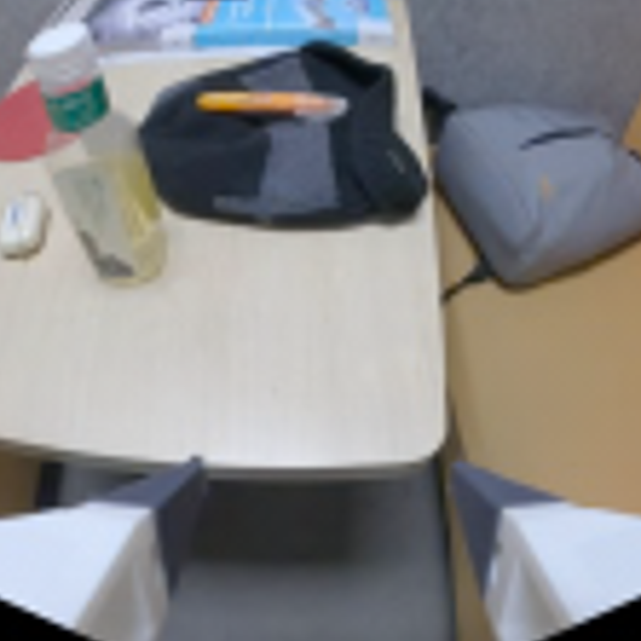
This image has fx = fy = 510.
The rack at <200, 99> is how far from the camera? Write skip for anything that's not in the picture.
skip

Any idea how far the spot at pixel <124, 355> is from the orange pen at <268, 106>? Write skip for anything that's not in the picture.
Best guess: 259 mm.

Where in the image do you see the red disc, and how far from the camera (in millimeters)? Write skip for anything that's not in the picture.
<14, 124>, 484 mm

